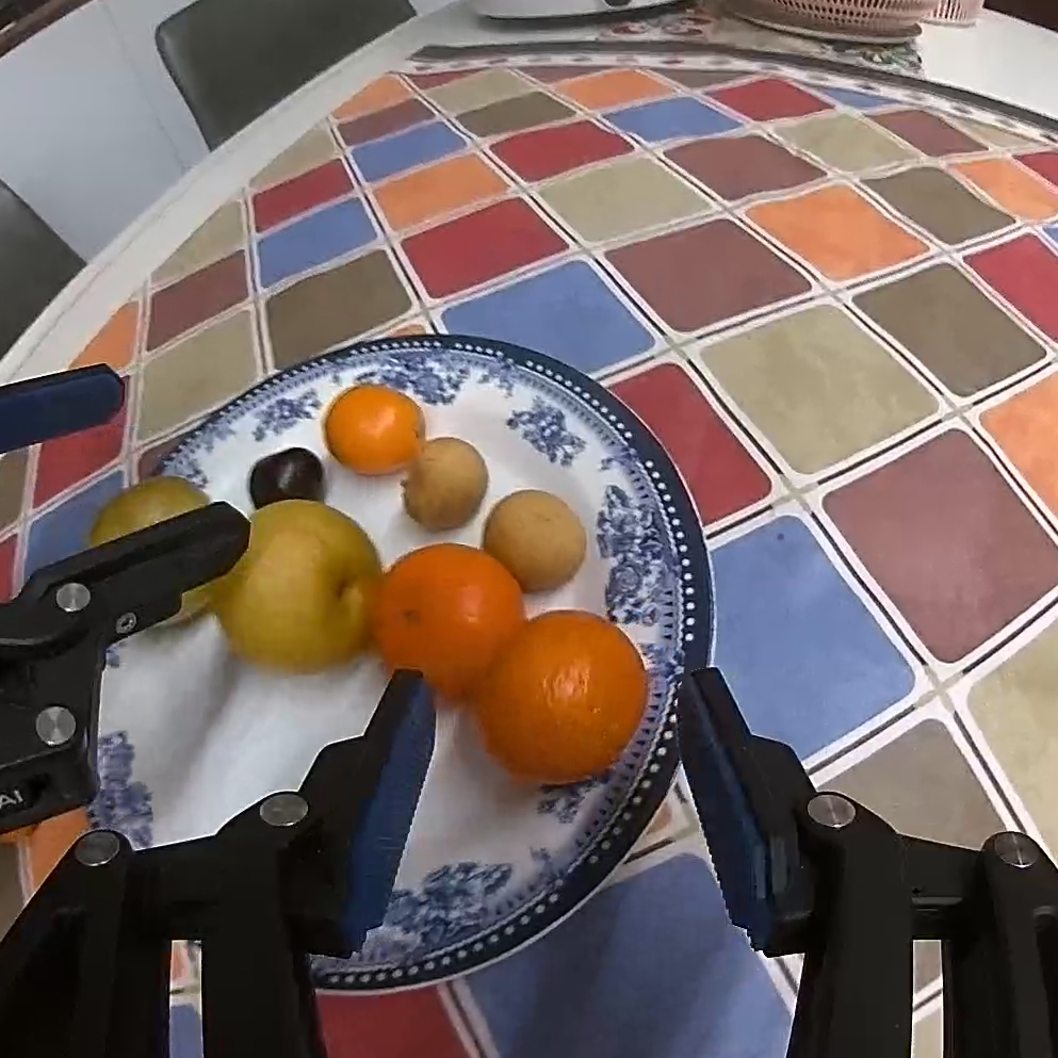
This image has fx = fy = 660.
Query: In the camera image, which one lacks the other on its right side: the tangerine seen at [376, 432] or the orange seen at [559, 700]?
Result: the orange
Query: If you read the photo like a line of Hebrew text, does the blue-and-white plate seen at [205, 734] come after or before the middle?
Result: after
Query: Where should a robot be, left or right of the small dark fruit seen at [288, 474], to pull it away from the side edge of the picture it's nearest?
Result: right
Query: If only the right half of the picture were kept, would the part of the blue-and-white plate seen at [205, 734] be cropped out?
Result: yes
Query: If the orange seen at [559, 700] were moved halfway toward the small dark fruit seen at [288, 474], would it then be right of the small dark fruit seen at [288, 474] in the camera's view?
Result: yes
